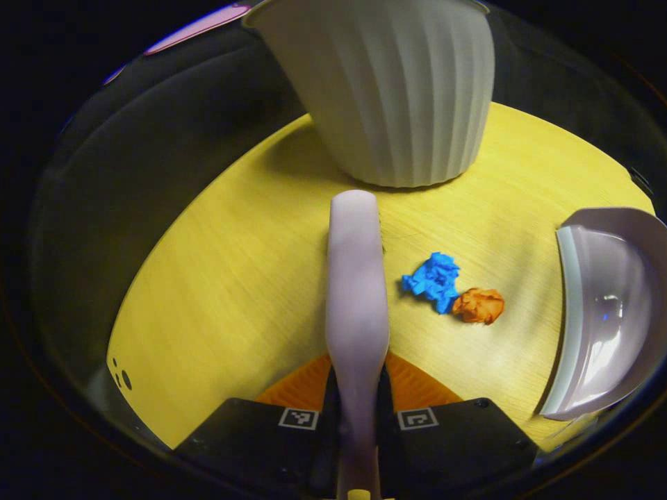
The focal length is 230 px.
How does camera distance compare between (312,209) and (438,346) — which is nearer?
(438,346)

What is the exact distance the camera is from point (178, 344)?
18.9cm

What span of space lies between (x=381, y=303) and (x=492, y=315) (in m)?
0.08

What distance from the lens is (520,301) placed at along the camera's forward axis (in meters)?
0.12

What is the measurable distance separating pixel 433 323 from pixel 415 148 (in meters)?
0.15

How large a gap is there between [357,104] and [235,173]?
0.759ft

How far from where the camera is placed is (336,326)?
114 mm

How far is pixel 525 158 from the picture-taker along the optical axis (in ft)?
0.58

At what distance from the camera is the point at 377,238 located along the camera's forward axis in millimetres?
138

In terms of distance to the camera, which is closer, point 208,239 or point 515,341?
point 515,341

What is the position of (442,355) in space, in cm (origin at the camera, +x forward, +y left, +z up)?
(12.7, -7.6, -8.6)

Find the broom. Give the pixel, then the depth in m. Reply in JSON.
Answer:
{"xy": [356, 278], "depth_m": 0.124}

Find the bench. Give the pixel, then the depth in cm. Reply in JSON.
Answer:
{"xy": [221, 292], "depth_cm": 20.3}

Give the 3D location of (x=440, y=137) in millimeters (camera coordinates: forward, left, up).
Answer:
(139, -80, 101)

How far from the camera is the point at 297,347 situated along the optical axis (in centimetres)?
16.1

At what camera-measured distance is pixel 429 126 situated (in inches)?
5.12

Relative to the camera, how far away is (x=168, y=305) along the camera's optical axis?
8.59 inches

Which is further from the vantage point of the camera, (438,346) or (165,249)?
(165,249)

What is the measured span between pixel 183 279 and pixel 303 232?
6.68 inches

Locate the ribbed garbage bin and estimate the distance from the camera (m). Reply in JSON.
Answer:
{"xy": [388, 91], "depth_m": 0.107}
